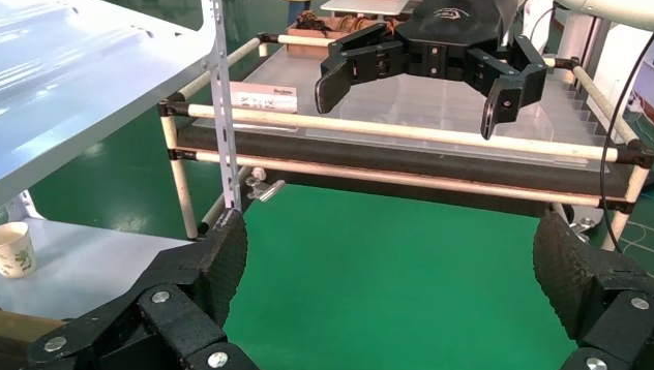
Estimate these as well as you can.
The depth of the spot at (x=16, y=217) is 97.9 cm.
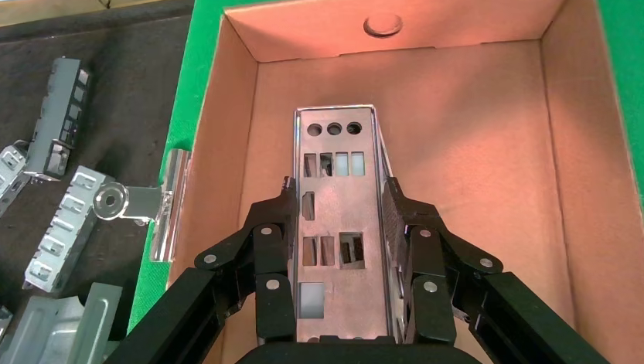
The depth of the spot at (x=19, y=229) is 36.1 cm.
